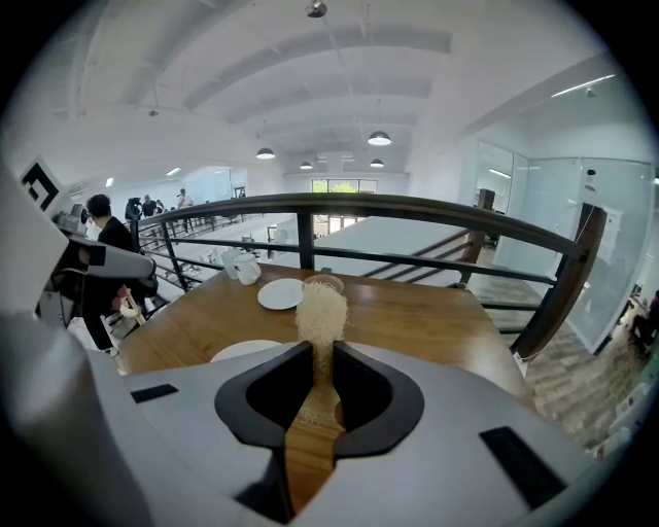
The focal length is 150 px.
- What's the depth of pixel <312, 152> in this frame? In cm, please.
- 458.7cm
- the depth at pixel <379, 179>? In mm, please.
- 4448mm
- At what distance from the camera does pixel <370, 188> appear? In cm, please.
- 471.6cm
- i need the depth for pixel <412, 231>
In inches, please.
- 71.9in
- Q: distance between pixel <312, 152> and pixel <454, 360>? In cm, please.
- 595.7cm
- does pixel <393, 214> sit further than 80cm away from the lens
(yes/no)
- no
